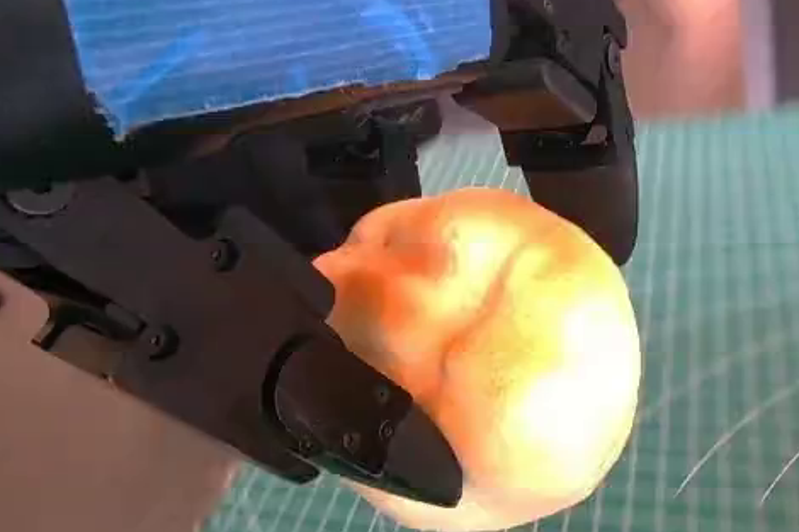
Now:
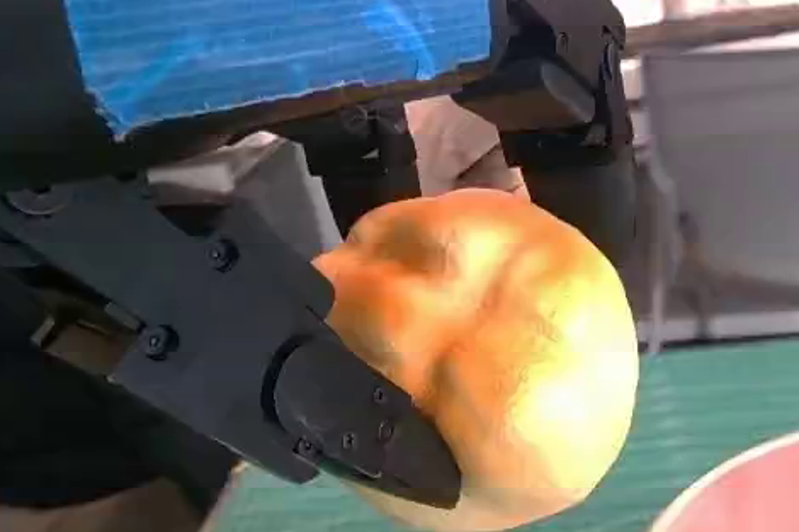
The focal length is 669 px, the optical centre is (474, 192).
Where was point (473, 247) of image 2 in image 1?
moved
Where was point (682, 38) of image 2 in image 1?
out of view
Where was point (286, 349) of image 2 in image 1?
on the gripper
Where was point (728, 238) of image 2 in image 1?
out of view
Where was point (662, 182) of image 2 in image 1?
out of view
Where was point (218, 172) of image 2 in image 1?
out of view
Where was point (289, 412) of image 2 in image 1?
on the gripper
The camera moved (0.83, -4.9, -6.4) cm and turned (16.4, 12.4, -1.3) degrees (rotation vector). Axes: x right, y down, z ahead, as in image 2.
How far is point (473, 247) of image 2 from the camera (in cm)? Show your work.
Same point in image 1: it moved, so can't triangulate
Estimated depth ≈ 11.6 cm
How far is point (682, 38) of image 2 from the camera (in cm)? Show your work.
Same point in image 1: out of view, so can't triangulate
Estimated depth ≈ 108.6 cm
